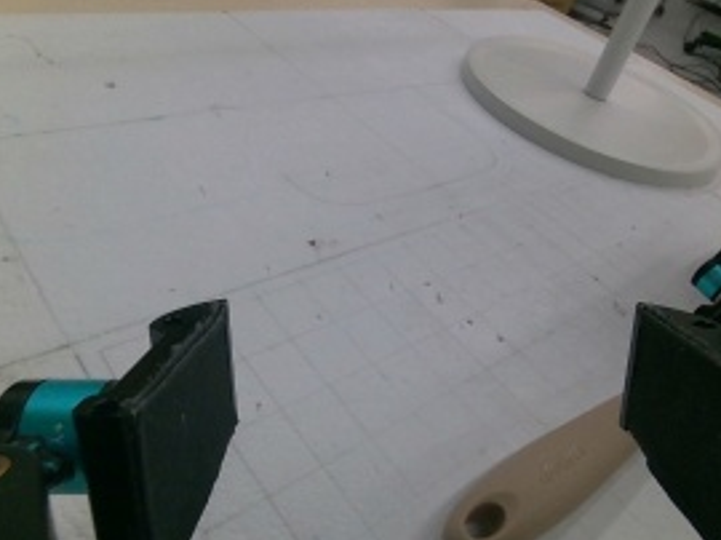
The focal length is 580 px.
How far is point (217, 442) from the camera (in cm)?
9.3
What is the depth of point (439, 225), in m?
0.29
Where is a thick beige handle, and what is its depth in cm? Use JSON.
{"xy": [546, 479], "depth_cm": 16.9}
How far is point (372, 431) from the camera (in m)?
0.19
